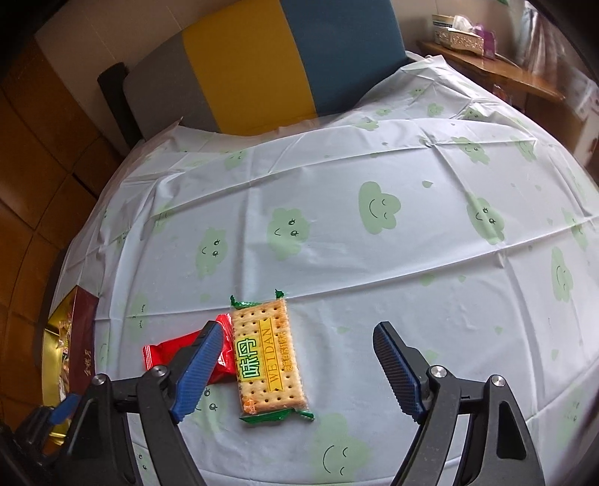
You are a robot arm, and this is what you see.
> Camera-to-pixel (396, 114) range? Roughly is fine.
Its depth is about 46 centimeters.
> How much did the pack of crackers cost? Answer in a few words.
Can't tell from the photo
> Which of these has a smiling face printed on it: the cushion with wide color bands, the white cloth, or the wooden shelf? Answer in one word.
Cloth
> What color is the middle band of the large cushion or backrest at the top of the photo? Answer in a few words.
Mustard yellow
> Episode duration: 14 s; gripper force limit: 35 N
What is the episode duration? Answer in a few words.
14 s
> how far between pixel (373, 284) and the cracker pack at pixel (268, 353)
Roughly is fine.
My estimate is 10 centimeters.
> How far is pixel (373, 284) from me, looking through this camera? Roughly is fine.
Pixel (373, 284) sits about 19 centimeters away.
